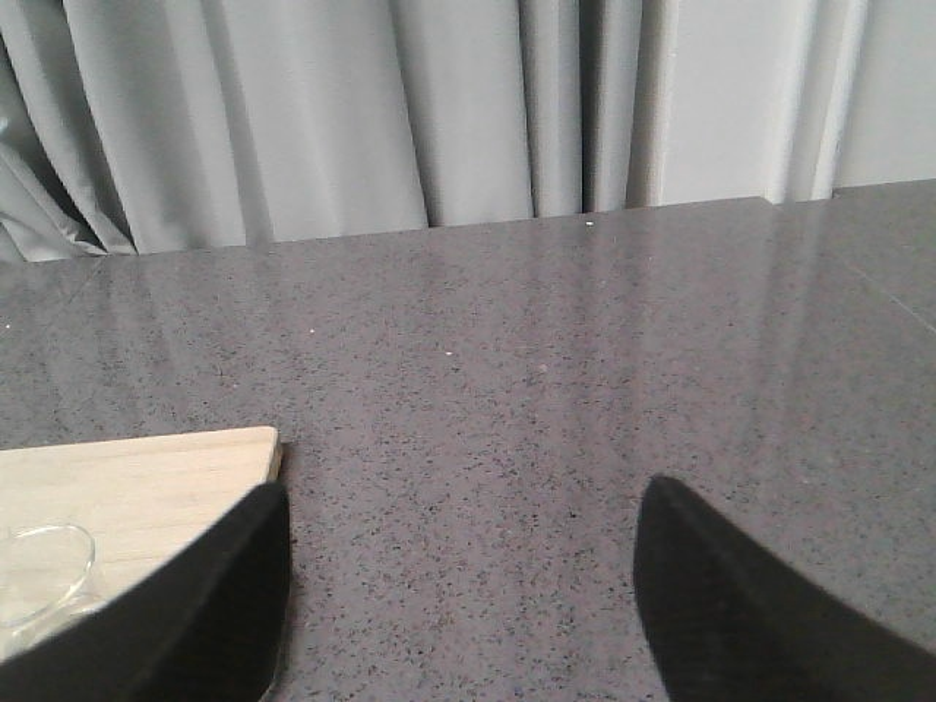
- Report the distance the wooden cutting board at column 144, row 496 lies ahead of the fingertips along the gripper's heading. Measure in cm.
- 24.0 cm
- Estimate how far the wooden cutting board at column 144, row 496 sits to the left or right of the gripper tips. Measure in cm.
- left 17.6 cm
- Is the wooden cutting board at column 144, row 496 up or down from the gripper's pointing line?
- down
